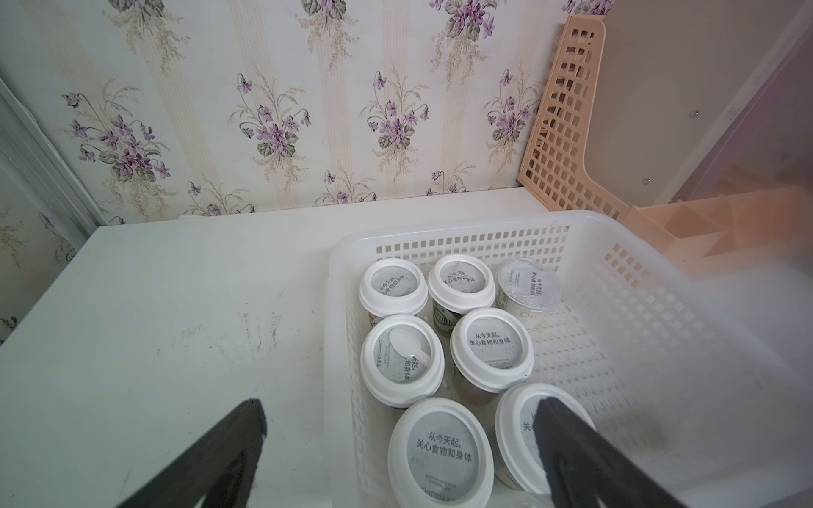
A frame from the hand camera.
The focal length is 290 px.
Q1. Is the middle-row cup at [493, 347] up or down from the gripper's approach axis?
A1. down

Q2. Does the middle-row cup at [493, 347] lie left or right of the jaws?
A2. right

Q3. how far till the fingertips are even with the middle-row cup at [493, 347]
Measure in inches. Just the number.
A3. 5.0

